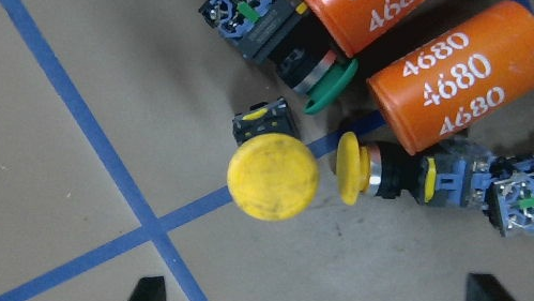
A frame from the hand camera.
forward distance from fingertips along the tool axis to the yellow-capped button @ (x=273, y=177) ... 47 mm.
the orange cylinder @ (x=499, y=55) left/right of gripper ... Right.
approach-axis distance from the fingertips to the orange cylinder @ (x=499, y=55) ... 75 mm.
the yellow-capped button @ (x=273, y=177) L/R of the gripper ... Left.
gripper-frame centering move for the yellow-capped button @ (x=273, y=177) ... 15 mm left, 23 mm up.
